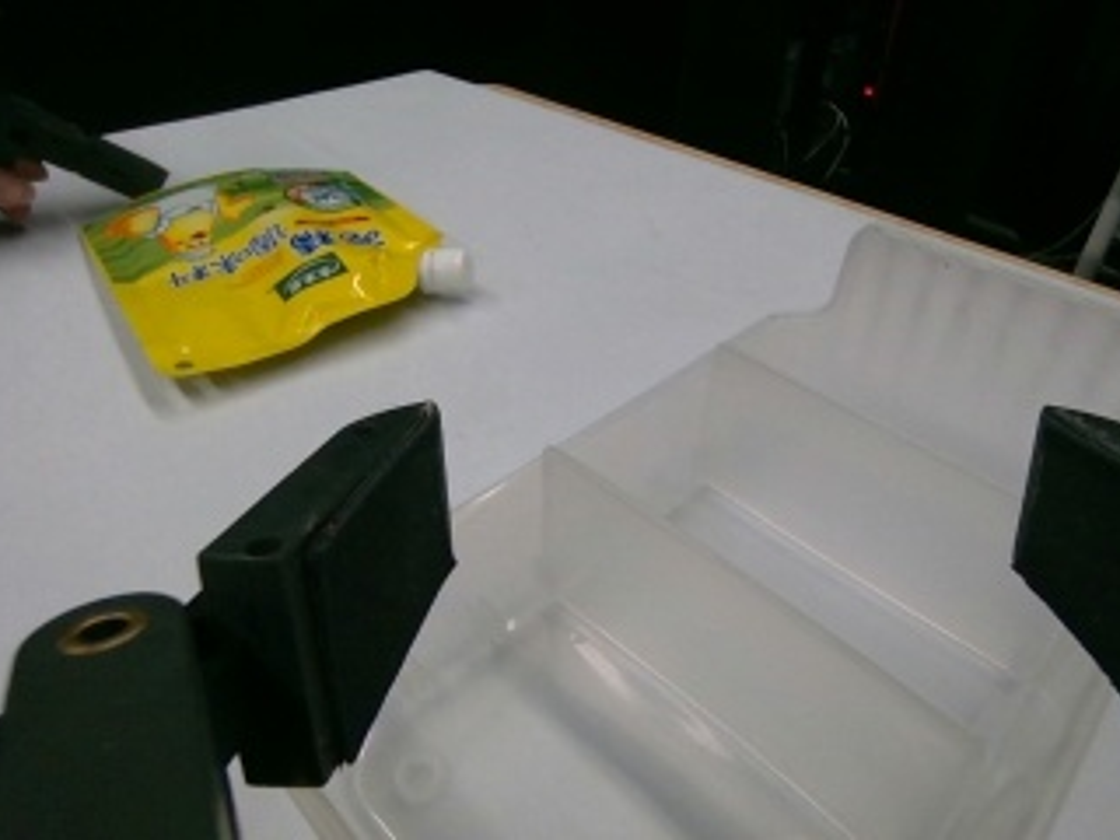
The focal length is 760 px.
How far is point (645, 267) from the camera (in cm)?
41.5
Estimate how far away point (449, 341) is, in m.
0.350
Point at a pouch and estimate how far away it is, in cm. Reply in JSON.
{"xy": [257, 264], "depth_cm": 36.2}
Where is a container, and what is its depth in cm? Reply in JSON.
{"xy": [904, 526], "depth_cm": 22.9}
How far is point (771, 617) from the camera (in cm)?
17.2
